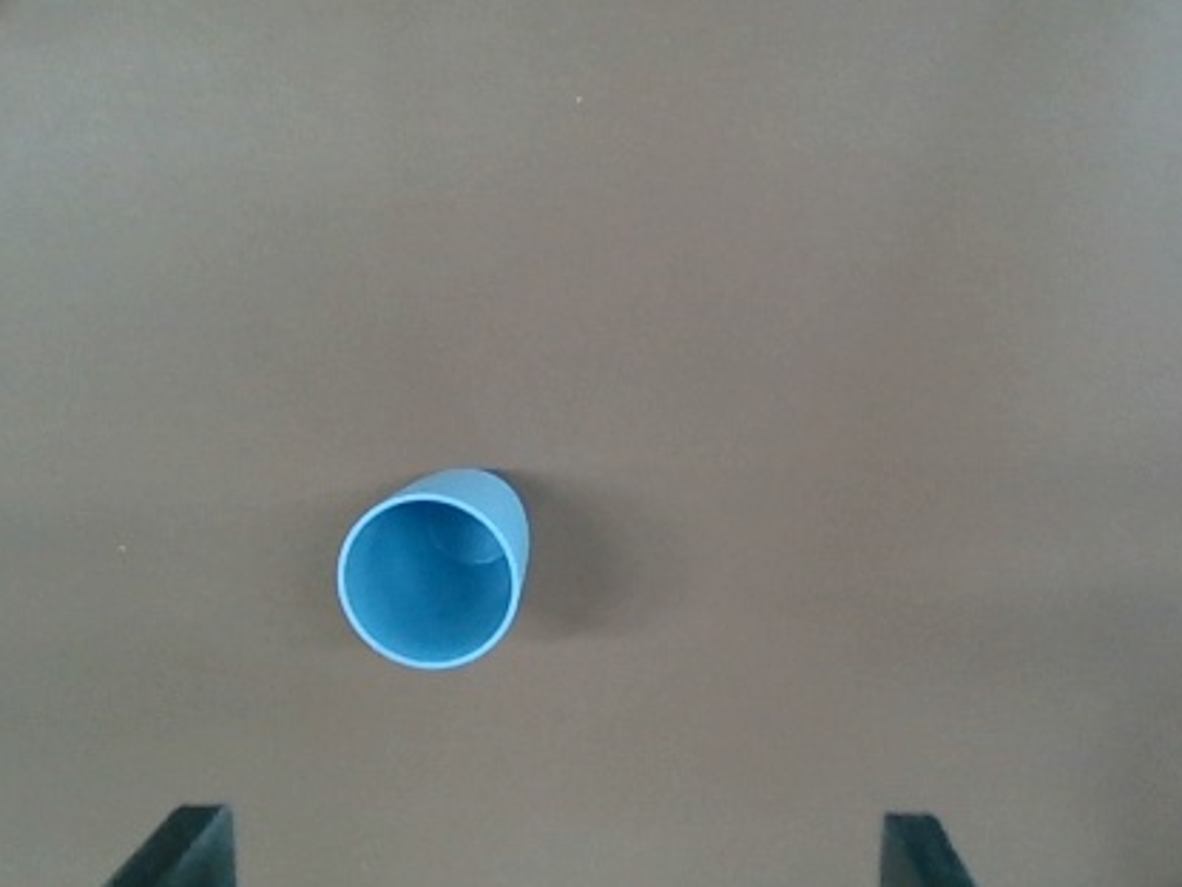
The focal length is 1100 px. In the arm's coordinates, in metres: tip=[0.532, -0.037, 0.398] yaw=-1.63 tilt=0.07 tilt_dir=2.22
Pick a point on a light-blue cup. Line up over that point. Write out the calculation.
Light-blue cup: at (436, 561)
Where the gripper would land: (655, 428)
Error right in the picture ~ -0.110 m
Error up in the picture ~ -0.064 m
Picture right, in the arm's axes = (cos(yaw), sin(yaw)) = (cos(-1.63), sin(-1.63)) = (-0.059, -0.998)
Picture up, in the arm's axes = (-sin(yaw), cos(yaw)) = (0.998, -0.059)
Move = error right * picture right + error up * picture up = -0.110 * (-0.059, -0.998) + (-0.064) * (0.998, -0.059) = (-0.057, 0.114) m
Target = tip + move = (0.532, -0.037) + (-0.057, 0.114) = (0.475, 0.077) m
Distance to move = sqrt((-0.057)**2 + 0.114**2) = 0.127 m
Lined up before the move (within 0.02 m)? 0.127 >= 0.02, so no
